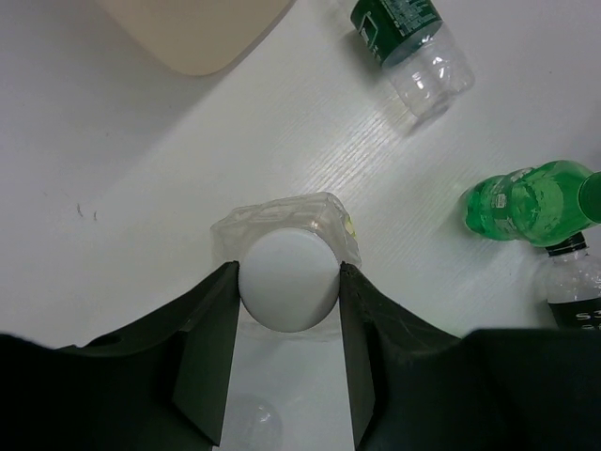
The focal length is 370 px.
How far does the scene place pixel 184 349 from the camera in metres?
0.081

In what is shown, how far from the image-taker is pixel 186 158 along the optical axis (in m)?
0.364

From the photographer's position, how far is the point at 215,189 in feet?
1.194

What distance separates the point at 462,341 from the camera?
4.0 cm

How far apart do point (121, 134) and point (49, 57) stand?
0.349 ft

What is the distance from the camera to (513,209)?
278 mm

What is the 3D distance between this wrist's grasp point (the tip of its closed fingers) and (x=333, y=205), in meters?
0.220

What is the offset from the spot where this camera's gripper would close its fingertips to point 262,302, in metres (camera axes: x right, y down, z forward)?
(-0.009, 0.011, -0.009)

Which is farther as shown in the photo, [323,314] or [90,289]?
[90,289]

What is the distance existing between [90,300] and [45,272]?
0.052 meters

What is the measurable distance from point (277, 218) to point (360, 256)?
0.090 metres

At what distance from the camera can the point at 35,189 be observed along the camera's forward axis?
1.187 ft

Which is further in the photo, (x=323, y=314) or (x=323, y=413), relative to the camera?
(x=323, y=413)

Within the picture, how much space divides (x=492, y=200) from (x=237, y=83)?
262mm

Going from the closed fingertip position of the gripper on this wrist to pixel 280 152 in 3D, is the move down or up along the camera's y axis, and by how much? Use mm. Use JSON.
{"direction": "up", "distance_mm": 91}

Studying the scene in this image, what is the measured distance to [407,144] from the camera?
1.205ft

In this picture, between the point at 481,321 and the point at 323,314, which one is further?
the point at 481,321

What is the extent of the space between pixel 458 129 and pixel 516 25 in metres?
0.123

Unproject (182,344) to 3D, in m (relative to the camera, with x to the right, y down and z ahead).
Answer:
(-0.026, 0.026, 0.079)

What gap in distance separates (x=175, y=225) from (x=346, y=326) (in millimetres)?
282

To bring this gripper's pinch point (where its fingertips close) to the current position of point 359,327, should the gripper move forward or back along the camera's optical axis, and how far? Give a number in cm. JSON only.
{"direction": "back", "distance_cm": 5.8}

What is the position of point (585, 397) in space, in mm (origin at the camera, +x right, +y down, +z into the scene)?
(23, 14, 29)

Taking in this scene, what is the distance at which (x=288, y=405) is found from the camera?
14.25 inches

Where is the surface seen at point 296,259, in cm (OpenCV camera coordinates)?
(-0.3, 1.3, 14.2)

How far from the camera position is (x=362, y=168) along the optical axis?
366 millimetres
